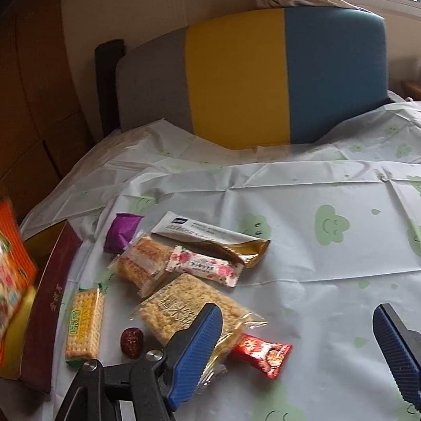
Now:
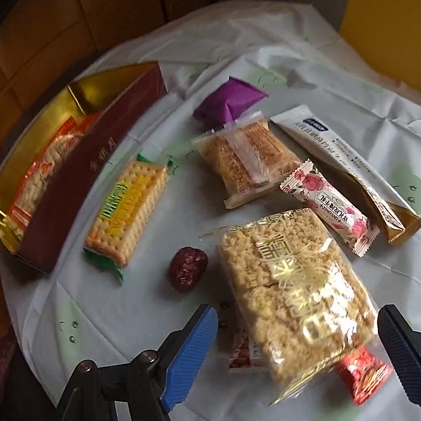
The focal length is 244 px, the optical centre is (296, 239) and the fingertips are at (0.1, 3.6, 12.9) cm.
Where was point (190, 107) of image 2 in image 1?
[100, 246]
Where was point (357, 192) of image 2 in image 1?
[216, 249]
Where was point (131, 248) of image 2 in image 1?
[96, 347]
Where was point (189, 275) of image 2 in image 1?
[133, 343]
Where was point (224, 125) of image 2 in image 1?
[124, 248]
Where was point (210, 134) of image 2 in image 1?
[117, 258]
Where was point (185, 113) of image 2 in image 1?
[98, 251]
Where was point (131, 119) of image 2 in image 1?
[65, 267]
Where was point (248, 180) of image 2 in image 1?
[147, 274]
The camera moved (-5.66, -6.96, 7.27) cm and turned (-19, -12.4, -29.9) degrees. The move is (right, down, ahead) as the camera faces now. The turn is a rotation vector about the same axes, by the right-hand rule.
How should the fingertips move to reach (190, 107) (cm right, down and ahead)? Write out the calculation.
In image 1: (100, 246)
Lens distortion: too large to triangulate
Estimated depth: about 22.0 cm
Right of the camera: about -11.6 cm
Down from the camera: about -14.4 cm
From the fingertips = (right, down, depth) - fingertips = (-11.6, -14.4, 22.0) - (0.1, 3.6, 12.9) = (-11.7, -18.0, 9.1) cm
Between the fingers? no
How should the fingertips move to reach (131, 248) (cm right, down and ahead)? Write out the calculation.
In image 1: (96, 347)
Lens distortion: noticeable, but triangulation still works here
Without the rotation = (96, 347) rotated by (19, 12.4, 29.9) degrees = (170, 173)
Shift in y = 173 - 248 = -75 px
Pixels from centre = 173 - 239 = -66 px
Depth = (focal length * move down - pixels from centre * move ahead) / shift = (244 * (-6.96) - (-66) * 7.27) / (-75) = (-1698.24 - (-479.82)) / (-75) = -1218.42 / (-75) = 16.2 cm
Right of the camera: about -13.2 cm
Down from the camera: about 0.7 cm
From the fingertips = (right, down, depth) - fingertips = (-13.2, 0.7, 16.2) - (0.1, 3.6, 12.9) = (-13.3, -2.9, 3.3) cm
Between the fingers? no
